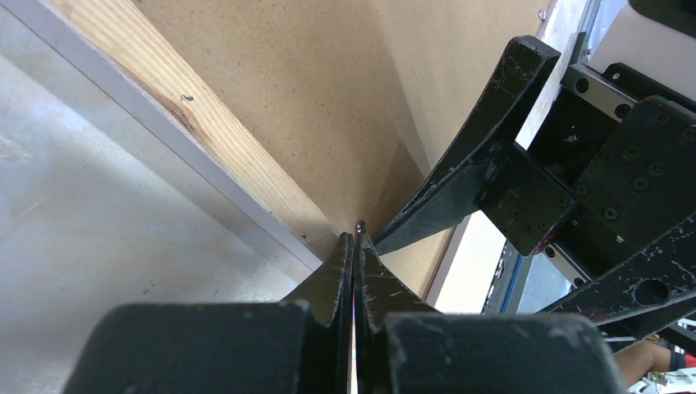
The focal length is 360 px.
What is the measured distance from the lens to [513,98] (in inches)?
6.20

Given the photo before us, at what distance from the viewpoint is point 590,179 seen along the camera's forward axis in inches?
5.94

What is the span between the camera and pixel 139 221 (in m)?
0.11

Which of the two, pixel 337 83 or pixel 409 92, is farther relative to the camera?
pixel 409 92

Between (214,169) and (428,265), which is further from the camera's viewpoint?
(428,265)

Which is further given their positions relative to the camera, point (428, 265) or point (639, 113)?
point (428, 265)

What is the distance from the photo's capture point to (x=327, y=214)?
0.529ft

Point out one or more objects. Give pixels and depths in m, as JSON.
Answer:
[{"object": "backing board", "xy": [312, 82], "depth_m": 0.143}]

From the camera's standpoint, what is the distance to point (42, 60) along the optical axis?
0.09 meters

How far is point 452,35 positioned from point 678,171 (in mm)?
146

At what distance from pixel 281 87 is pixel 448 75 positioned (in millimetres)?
135

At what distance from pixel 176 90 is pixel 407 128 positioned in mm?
132

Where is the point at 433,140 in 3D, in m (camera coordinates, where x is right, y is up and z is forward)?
(0.051, 0.036, 0.225)

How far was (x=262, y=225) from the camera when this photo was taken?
145 mm

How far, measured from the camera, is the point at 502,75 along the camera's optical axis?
6.36 inches

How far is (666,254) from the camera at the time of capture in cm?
11.3

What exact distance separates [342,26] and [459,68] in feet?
0.38

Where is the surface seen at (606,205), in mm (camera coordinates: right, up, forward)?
(106, -4, 148)
